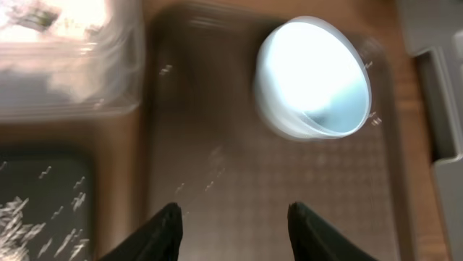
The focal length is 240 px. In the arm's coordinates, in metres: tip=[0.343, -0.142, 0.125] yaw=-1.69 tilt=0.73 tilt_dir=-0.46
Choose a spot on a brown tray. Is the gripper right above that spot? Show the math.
Brown tray: at (234, 171)
Spot straight below the gripper: (190, 196)
Gap right in the picture ≈ 0.041 m
Gap up in the picture ≈ 0.024 m
Picture right, in the arm's axes = (cos(yaw), sin(yaw)) = (cos(-1.69), sin(-1.69)) = (-0.119, -0.993)
Picture up, in the arm's axes = (-sin(yaw), cos(yaw)) = (0.993, -0.119)
Move = gap right × picture right + gap up × picture up = 0.041 × (-0.119, -0.993) + 0.024 × (0.993, -0.119) = (0.019, -0.044) m
Goal = tip + move = (0.343, -0.142) + (0.019, -0.044) = (0.362, -0.186) m
Length of the move = √(0.019² + (-0.044)²) = 0.048 m
Lined up (within 0.02 m)? 0.048 ≥ 0.02, so no
